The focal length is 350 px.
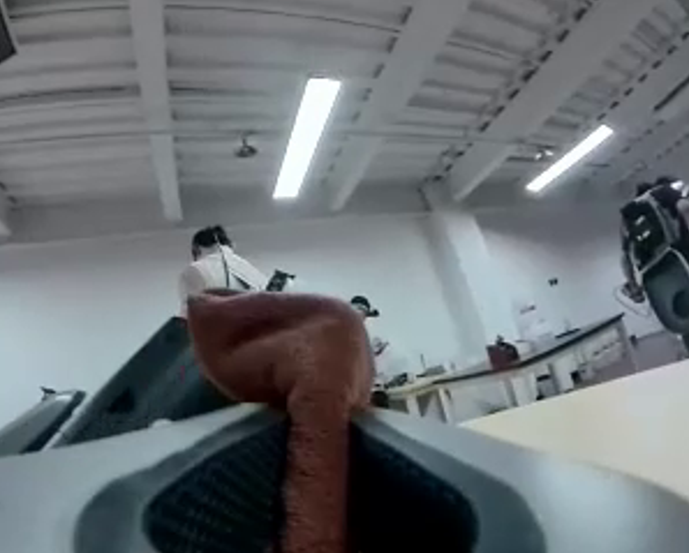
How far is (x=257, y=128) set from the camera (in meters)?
2.806

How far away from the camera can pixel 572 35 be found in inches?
94.62

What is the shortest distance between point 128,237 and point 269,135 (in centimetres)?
180.2

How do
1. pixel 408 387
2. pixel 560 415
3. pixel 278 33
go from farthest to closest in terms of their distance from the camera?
pixel 408 387 → pixel 278 33 → pixel 560 415

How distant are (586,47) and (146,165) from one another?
13.629ft

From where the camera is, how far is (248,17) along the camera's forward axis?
5.880 ft

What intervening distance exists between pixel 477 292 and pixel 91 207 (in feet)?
14.475

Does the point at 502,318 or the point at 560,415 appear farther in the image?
the point at 502,318

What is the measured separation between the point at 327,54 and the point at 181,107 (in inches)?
47.12

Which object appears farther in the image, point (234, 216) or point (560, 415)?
point (234, 216)

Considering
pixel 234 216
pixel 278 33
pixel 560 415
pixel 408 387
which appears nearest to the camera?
pixel 560 415

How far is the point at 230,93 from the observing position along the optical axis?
234.8cm

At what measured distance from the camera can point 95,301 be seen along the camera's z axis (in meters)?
2.904

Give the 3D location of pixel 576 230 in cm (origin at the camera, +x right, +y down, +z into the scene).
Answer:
(390.9, -70.3, 529.0)

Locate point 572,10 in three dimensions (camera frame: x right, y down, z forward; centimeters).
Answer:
(198.4, -218.0, 219.0)

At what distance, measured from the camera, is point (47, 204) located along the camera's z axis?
9.525 feet

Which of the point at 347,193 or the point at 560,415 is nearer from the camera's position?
the point at 560,415

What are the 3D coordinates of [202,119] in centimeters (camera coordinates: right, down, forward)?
(-115.4, -127.2, 252.0)

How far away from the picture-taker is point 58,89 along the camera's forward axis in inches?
70.60

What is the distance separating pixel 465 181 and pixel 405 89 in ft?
6.599

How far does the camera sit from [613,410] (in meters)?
0.499

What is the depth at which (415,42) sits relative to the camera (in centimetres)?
214.6

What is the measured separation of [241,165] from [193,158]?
49.4cm
